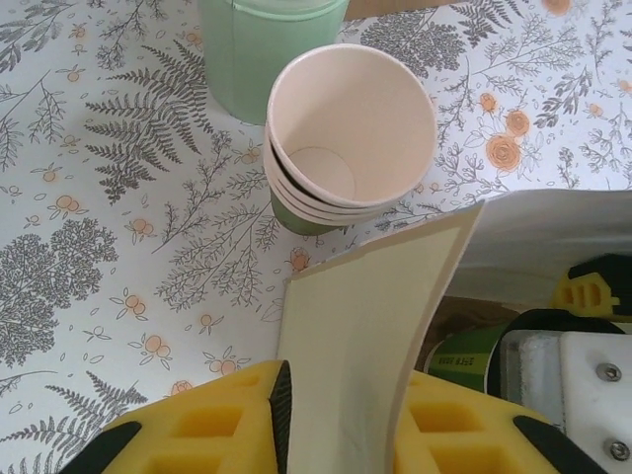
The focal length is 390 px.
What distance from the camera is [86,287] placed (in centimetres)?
29.7

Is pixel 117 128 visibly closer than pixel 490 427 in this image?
No

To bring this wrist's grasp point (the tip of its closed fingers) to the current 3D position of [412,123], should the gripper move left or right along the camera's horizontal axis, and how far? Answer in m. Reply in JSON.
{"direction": "right", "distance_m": 0.050}

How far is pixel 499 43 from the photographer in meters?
0.420

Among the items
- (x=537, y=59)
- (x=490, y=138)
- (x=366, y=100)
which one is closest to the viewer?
(x=366, y=100)

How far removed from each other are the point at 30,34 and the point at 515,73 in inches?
18.51

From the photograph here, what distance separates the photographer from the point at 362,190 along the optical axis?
0.288 meters

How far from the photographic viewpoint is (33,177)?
0.303m

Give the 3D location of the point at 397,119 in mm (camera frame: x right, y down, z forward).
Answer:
(45, -68, 224)

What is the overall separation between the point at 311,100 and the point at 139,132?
0.581 feet

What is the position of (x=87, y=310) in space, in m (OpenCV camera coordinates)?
(-0.179, 0.056, 0.294)

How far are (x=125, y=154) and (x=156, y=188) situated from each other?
0.126ft

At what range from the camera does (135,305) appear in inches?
11.88

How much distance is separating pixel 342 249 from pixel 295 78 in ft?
0.572

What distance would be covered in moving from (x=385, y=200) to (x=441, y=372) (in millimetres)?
128

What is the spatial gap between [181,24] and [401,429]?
39.4cm

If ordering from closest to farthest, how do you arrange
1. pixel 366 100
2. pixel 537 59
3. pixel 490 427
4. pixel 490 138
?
1. pixel 490 427
2. pixel 366 100
3. pixel 490 138
4. pixel 537 59

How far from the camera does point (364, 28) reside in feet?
1.278

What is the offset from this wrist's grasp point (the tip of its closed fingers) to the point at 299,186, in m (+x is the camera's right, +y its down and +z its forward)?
(-0.012, -0.061, 0.102)

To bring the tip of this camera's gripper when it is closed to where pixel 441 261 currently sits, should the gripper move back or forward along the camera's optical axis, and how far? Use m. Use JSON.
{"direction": "back", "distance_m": 0.032}

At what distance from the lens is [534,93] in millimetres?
418

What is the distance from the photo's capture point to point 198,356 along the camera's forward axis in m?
0.304

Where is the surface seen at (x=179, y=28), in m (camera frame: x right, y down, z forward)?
(-0.129, -0.193, 0.350)

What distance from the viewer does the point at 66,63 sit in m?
0.325

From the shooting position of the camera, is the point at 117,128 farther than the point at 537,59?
No

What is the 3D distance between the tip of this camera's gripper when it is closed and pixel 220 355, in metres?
0.237
